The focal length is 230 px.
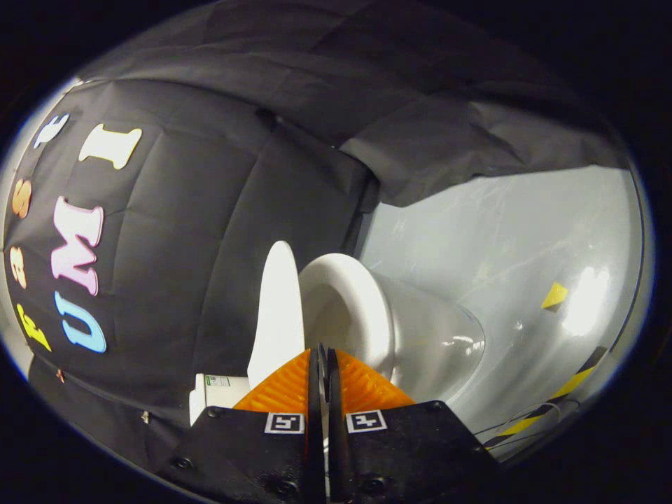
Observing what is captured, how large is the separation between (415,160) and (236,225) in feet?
2.056

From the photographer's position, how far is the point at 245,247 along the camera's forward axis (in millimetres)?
704

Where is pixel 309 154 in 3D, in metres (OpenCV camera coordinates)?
(-0.088, -0.389, 0.725)

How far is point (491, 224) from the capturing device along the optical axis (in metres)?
0.530

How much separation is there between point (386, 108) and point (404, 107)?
0.183 ft

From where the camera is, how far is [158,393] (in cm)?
65.1

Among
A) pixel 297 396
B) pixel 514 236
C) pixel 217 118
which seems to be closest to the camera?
pixel 297 396

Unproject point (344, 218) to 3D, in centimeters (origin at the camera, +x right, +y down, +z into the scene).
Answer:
(3.1, -14.7, 85.4)

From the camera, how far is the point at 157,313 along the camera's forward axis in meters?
0.612

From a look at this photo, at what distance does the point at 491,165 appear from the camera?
1.641 feet

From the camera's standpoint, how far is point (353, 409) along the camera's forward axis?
7.3cm

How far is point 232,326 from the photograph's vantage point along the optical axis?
75.9 centimetres

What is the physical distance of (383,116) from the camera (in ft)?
1.798

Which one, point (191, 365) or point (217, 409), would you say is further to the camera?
point (191, 365)

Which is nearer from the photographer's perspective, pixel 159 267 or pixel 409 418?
pixel 409 418

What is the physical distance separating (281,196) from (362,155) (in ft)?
1.113

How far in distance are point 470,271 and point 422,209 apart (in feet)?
1.003
